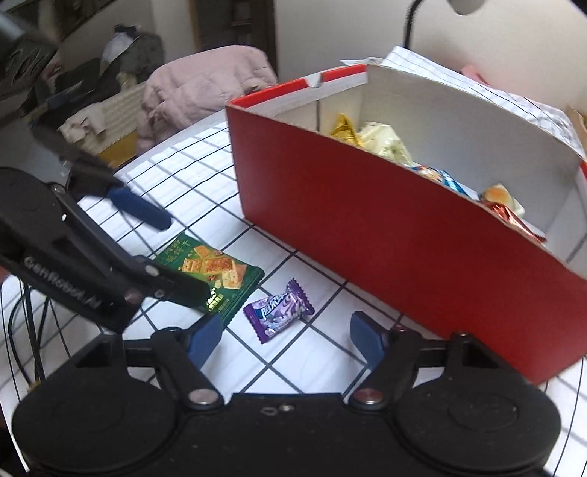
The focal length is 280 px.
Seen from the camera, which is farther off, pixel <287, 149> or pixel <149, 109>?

That's pixel <149, 109>.

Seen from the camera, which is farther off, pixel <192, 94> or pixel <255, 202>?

That's pixel <192, 94>.

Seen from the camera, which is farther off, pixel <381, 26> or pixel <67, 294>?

That's pixel <381, 26>.

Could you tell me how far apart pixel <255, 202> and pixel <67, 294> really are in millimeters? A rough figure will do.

They're about 160 millimetres apart.

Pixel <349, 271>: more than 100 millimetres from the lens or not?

Yes

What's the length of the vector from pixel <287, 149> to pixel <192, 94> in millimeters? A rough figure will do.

roughly 898 millimetres

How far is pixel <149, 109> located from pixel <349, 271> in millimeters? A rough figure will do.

1066 millimetres

